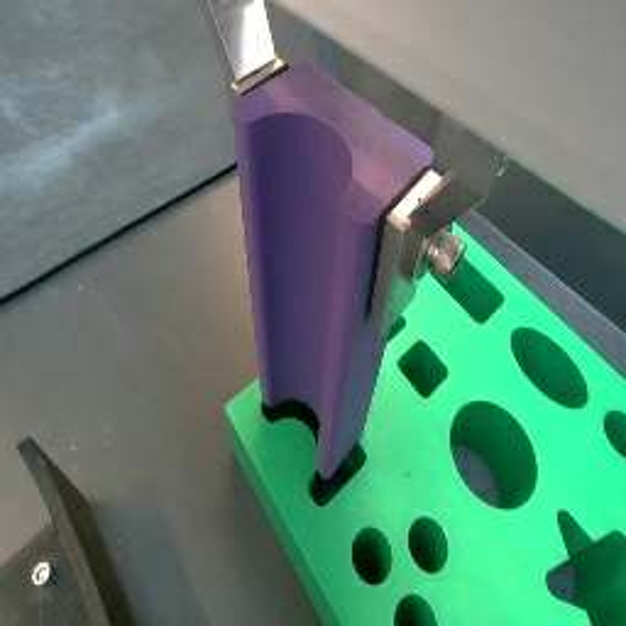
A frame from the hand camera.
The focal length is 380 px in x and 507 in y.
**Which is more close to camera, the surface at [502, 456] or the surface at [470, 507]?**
The surface at [470, 507].

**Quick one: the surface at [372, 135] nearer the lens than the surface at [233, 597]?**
Yes.

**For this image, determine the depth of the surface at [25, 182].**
About 334 mm.

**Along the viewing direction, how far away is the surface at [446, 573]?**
About 199 mm.

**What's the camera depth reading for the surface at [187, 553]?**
About 244 mm.

